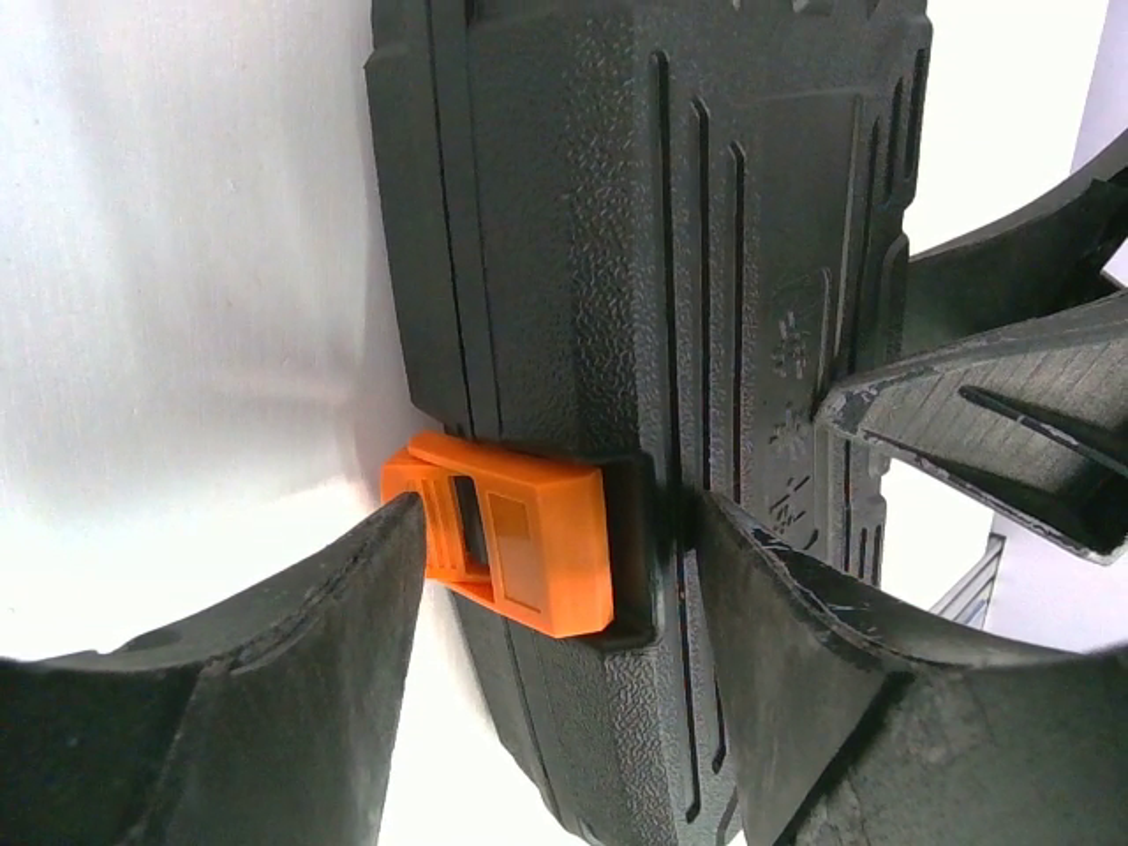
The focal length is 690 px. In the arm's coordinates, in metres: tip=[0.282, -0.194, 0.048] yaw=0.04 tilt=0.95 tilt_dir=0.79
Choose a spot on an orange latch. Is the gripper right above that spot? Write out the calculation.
Orange latch: at (547, 573)
Going straight down, the gripper lands at: (559, 509)
Error right in the image ≈ -0.016 m
Error up in the image ≈ -0.004 m
Image right, in the arm's axes = (cos(yaw), sin(yaw)) = (cos(0.04), sin(0.04)) = (0.999, 0.040)
Image up, in the arm's axes = (-sin(yaw), cos(yaw)) = (-0.040, 0.999)
Move = error right × image right + error up × image up = -0.016 × (0.999, 0.040) + (-0.004) × (-0.040, 0.999) = (-0.016, -0.005) m
New position = tip + move = (0.282, -0.194) + (-0.016, -0.005) = (0.266, -0.199) m
Length of the move = √((-0.016)² + (-0.005)²) = 0.017 m
Lined up (within 0.02 m)? 0.017 < 0.02, so yes
